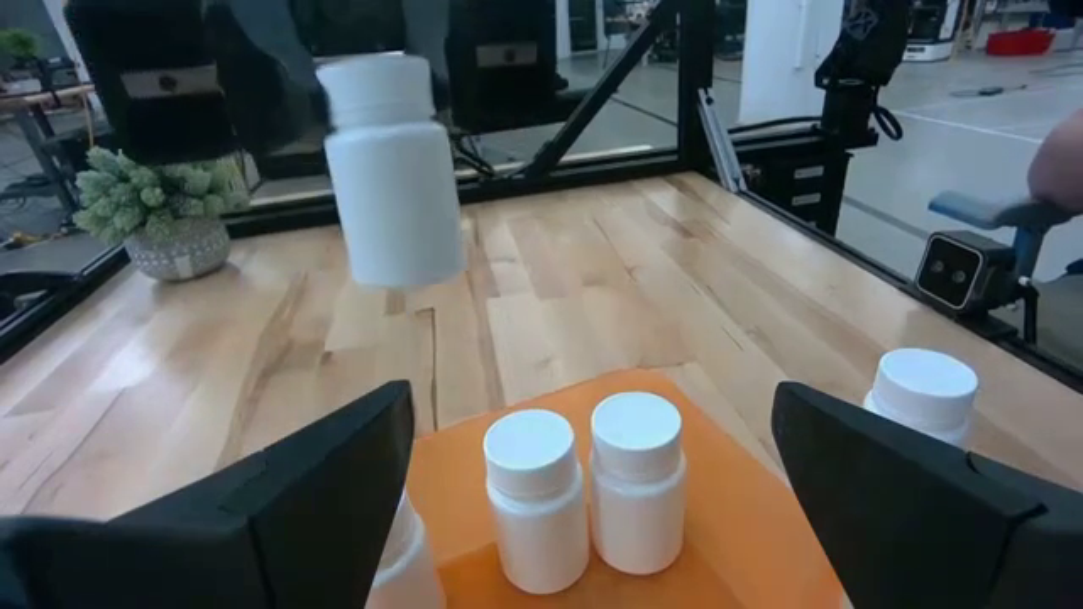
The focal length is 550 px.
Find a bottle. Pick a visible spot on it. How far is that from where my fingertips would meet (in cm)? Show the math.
Where the fingertips would meet: at (597, 406), depth ≈ 11.0 cm
Bottle: at (532, 466), depth ≈ 20.7 cm
Forward = object depth - fingertip depth = 20.7 - 11.0 = 9.7 cm
Right of the fingertips ≈ -1.5 cm
Down from the fingertips ≈ 4.0 cm
Straight-line distance = sqrt(forward^2 + right^2 + down^2) = sqrt(9.7^2 + (-1.5)^2 + 4.0^2) = 10.6 cm
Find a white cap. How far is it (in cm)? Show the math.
Pixel: (637, 416)
Opposite edges: (637, 393), (637, 481)
Size in the image = 481 - 393 = 88 px
Actual size ≈ 3.7 cm
Distance = focal length * actual size / size in the image = 550 * 3.7 / 88 = 23.1 cm
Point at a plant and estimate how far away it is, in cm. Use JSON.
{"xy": [141, 197], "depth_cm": 52.0}
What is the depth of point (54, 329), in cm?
50.3
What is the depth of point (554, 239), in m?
0.589
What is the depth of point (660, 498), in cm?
21.6
